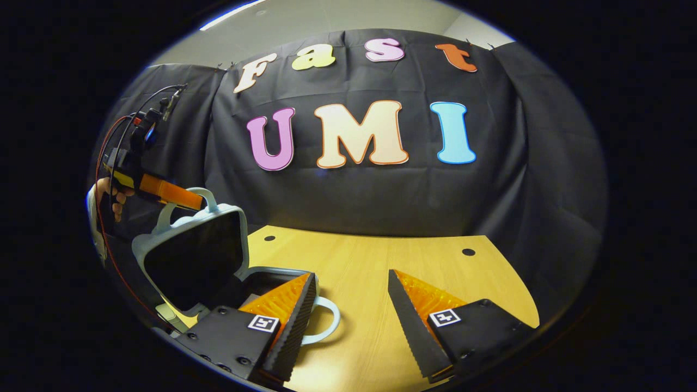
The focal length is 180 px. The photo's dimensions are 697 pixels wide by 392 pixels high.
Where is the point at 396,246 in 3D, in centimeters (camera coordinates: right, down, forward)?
(19.2, 21.3, 66.8)

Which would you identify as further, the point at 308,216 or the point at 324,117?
the point at 308,216

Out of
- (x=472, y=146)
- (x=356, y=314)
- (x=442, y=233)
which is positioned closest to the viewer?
(x=356, y=314)

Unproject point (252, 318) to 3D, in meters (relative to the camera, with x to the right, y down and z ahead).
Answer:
(-0.053, 0.074, 0.063)

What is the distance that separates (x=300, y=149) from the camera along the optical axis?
0.719 metres

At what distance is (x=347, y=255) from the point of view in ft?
2.059

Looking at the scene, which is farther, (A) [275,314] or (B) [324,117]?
(B) [324,117]

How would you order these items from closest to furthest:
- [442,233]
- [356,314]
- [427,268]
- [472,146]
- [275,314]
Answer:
[275,314], [356,314], [427,268], [472,146], [442,233]

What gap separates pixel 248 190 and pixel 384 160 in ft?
2.323

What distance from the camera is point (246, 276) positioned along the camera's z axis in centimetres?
37.2

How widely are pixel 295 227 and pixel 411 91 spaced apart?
0.937 meters

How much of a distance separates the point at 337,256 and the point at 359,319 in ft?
1.035

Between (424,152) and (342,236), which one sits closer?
(424,152)

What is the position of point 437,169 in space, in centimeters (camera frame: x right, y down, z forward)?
(36.5, -14.6, 64.2)

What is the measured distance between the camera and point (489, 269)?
41.5 centimetres

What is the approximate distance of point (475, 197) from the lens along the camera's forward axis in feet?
2.072

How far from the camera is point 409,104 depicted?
60.9 centimetres

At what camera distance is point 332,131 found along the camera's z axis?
0.681 metres

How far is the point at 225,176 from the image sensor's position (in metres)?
0.823

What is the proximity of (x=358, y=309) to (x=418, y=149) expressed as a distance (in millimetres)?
670

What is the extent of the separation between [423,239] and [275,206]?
0.725 metres

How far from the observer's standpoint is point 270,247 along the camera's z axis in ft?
2.231

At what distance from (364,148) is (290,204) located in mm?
449
